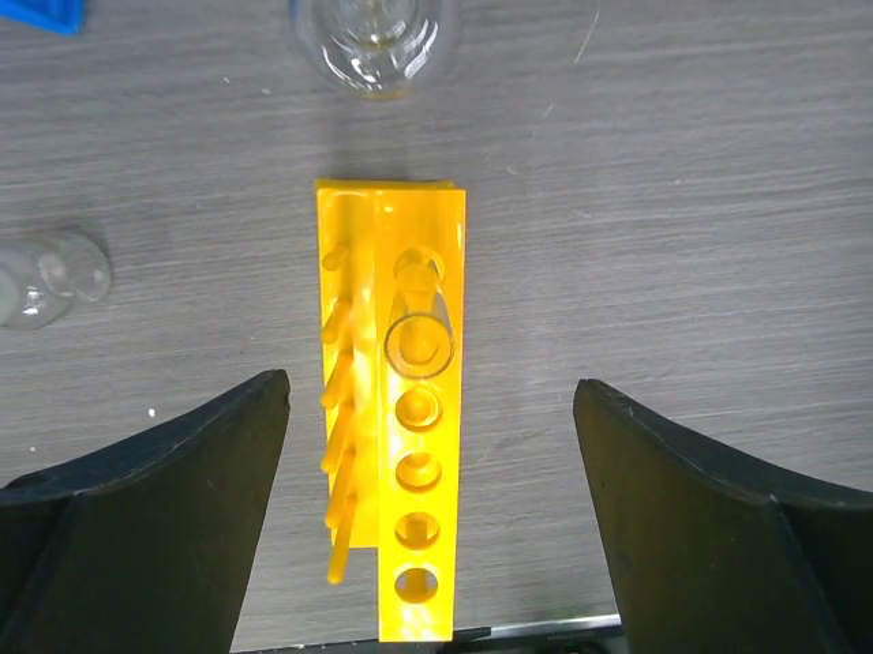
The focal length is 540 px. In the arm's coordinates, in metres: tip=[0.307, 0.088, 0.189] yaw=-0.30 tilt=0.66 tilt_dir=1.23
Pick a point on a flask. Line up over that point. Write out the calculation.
Flask: pixel (375, 38)
Spot straight below the gripper: (425, 327)
Error right in the picture ≈ -0.022 m
Error up in the picture ≈ 0.124 m
Picture right, in the arm's axes = (cos(yaw), sin(yaw)) = (cos(-0.30), sin(-0.30)) = (0.955, -0.296)
Picture up, in the arm's axes = (-sin(yaw), cos(yaw)) = (0.296, 0.955)
Move = error right * picture right + error up * picture up = -0.022 * (0.955, -0.296) + 0.124 * (0.296, 0.955) = (0.016, 0.125) m
Target = tip + move = (0.307, 0.088) + (0.016, 0.125) = (0.323, 0.213) m
Length of the move = sqrt(0.016^2 + 0.125^2) = 0.126 m
Lined up already (within 0.02 m)? 0.126 >= 0.02, so no
